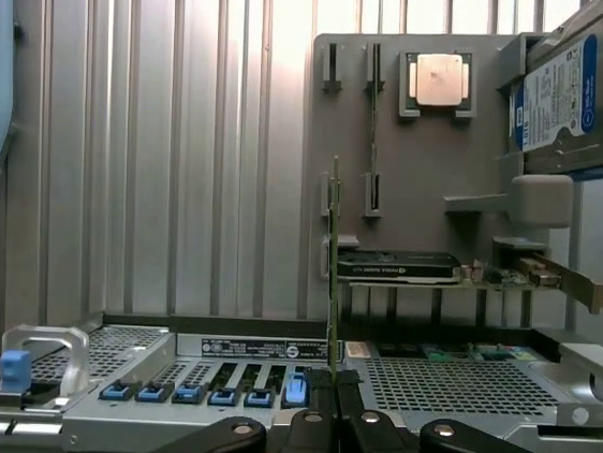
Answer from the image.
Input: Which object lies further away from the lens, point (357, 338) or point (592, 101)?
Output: point (357, 338)
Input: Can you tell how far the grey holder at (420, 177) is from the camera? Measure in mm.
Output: approx. 365mm
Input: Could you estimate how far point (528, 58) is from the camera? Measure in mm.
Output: approx. 320mm
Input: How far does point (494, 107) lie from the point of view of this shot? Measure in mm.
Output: approx. 361mm
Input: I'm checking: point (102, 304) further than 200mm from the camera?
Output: yes
